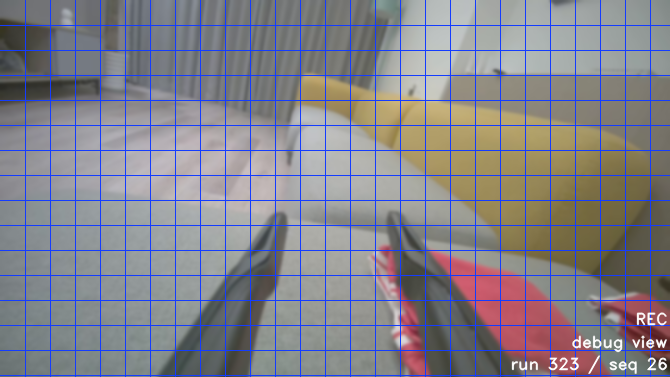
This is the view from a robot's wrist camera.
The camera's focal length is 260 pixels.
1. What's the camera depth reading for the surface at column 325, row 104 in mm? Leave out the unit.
2658
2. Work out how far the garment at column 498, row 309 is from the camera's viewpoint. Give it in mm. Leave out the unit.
234
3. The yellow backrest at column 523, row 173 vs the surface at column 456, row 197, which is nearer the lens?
yellow backrest at column 523, row 173
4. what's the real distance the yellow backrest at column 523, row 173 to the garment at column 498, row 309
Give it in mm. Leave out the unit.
647
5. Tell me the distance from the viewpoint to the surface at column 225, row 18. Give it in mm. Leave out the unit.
2911
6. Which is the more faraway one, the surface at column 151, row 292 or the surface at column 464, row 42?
surface at column 464, row 42
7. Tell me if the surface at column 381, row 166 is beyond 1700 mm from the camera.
no
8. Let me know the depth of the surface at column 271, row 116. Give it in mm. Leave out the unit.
3421
